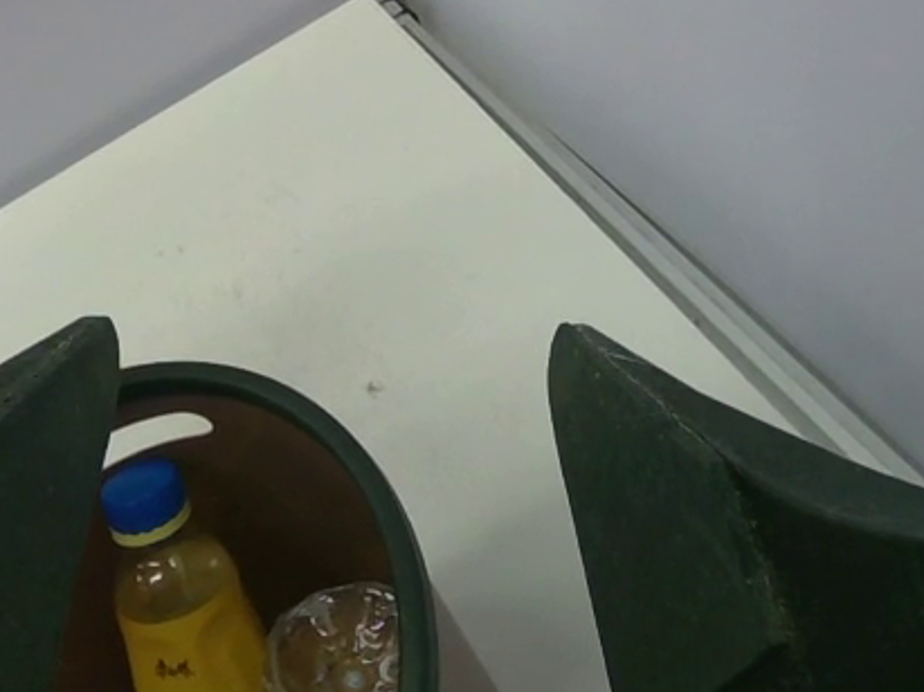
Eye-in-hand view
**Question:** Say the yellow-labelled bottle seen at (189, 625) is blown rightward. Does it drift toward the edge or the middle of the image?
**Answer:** the middle

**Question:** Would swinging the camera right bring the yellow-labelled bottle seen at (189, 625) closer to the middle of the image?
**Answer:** no

